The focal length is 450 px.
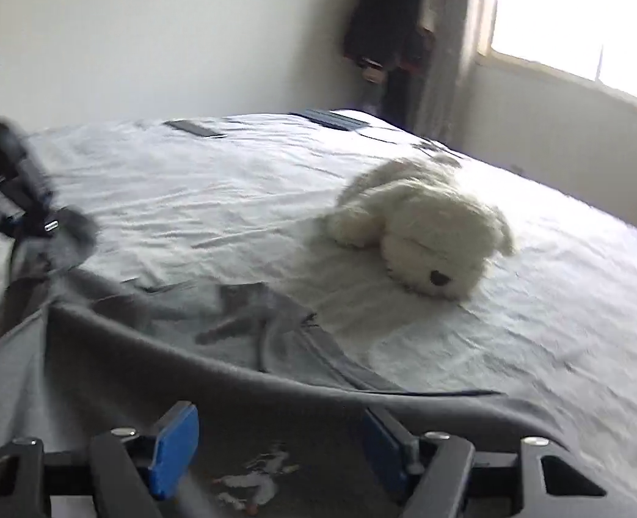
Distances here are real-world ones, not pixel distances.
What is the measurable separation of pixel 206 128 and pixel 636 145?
6.871 ft

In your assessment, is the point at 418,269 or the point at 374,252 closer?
the point at 418,269

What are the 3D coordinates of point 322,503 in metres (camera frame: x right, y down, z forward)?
(0.004, 0.115, 0.194)

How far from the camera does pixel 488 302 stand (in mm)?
502

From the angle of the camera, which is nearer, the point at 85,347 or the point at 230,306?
the point at 85,347

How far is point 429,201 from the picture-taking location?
47.3cm

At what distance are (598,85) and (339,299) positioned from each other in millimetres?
2380

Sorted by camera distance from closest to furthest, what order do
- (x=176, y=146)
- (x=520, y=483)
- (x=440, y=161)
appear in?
(x=520, y=483) < (x=440, y=161) < (x=176, y=146)

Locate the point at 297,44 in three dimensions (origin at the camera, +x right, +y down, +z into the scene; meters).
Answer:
(-0.092, -1.135, 2.221)

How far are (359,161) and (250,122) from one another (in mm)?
454

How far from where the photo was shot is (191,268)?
1.439ft

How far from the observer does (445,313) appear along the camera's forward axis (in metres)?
0.459

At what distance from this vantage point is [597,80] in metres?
2.032

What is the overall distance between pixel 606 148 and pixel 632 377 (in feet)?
6.941

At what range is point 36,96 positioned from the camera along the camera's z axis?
1.374 metres

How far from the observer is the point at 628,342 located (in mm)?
476

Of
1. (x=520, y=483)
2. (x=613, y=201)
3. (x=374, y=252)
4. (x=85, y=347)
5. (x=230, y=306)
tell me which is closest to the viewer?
(x=520, y=483)

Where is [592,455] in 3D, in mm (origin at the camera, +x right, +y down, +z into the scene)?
(221, 147, 288)

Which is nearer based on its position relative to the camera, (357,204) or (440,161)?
(357,204)

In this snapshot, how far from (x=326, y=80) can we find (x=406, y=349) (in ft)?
7.826

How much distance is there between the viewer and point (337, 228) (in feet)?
1.829

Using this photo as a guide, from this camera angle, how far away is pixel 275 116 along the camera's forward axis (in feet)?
4.923

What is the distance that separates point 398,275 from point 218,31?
1.803 m
